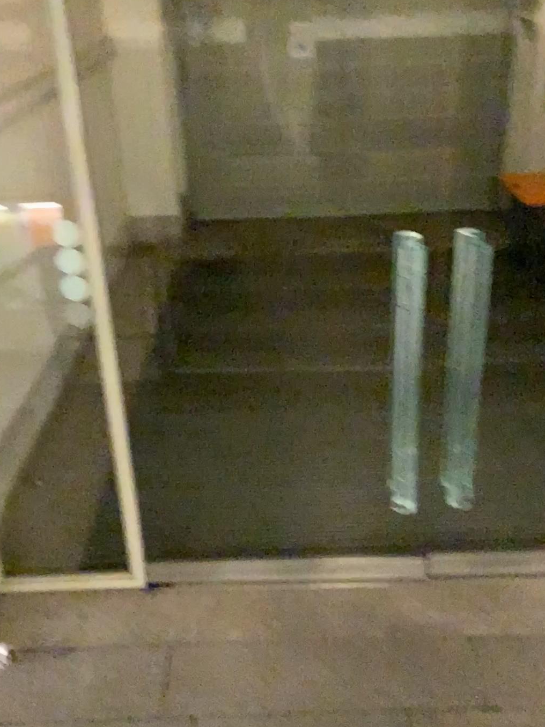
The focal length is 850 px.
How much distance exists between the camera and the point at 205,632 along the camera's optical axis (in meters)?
3.48

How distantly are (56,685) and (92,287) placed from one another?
1.52 m

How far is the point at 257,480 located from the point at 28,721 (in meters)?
1.74

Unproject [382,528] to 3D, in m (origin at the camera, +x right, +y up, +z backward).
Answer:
(0.51, -0.77, -3.98)

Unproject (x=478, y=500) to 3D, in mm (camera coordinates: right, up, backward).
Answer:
(1026, -681, -4229)

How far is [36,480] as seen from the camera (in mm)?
4451

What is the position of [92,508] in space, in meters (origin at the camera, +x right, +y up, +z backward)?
(-0.90, -0.72, -4.26)

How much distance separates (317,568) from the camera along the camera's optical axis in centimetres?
372

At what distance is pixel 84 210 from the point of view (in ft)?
9.92

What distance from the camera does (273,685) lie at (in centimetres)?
320

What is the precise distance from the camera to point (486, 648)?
3353 millimetres

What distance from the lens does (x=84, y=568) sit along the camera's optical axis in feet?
12.7

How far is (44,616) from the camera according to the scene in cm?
362

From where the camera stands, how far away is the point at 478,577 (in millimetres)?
3721
